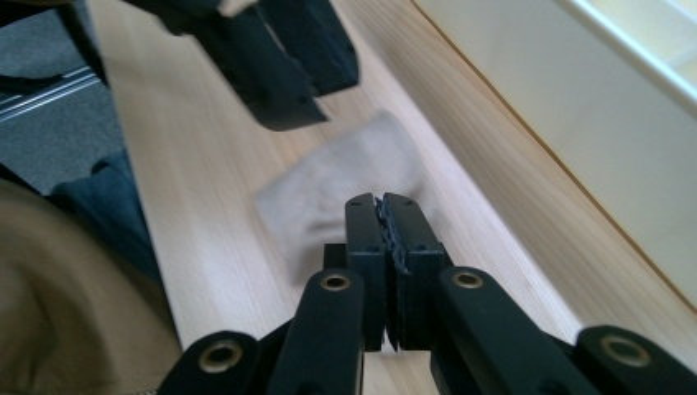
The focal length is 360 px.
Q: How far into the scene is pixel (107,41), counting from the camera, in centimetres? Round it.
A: 26
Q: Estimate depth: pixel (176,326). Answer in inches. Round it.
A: 7
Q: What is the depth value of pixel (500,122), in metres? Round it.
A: 0.20
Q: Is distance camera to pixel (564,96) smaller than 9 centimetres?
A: No.
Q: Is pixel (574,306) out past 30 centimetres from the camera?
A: No.
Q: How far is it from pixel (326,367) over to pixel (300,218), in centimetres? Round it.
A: 15
